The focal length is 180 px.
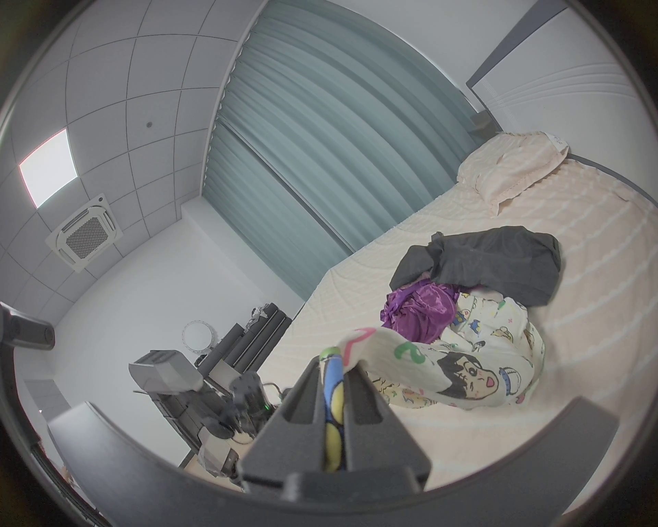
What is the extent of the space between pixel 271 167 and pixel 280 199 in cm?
39.0

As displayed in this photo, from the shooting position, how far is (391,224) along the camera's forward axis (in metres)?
1.637

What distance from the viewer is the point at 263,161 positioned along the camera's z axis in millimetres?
1828

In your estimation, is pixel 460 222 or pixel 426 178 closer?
pixel 460 222

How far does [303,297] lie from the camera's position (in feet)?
10.236

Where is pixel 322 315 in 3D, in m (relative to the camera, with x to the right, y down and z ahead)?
(-0.037, 0.331, 1.103)

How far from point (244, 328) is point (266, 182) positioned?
6.870 ft

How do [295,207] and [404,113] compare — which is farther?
[295,207]

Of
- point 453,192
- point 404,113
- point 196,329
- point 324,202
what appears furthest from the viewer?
point 196,329

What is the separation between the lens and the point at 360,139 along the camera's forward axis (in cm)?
130.1

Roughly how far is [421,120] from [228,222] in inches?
124.70

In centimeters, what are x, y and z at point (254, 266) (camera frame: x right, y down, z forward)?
(-127.3, 5.2, 292.5)

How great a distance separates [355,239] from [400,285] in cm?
141.0

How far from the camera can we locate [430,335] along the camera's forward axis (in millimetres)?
364

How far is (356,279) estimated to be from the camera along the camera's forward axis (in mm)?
1130

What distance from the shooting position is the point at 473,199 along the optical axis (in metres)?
0.645

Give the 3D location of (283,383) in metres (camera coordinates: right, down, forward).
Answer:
(-0.221, 0.594, 0.764)

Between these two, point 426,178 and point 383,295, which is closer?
point 383,295

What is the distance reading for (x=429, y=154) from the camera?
3.724 feet

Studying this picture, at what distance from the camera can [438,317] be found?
0.388 metres

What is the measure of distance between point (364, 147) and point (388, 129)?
0.249 m

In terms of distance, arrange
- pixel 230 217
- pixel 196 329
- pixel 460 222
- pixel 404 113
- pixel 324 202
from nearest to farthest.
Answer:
pixel 460 222 < pixel 404 113 < pixel 324 202 < pixel 196 329 < pixel 230 217

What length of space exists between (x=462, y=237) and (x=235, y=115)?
99.80 inches
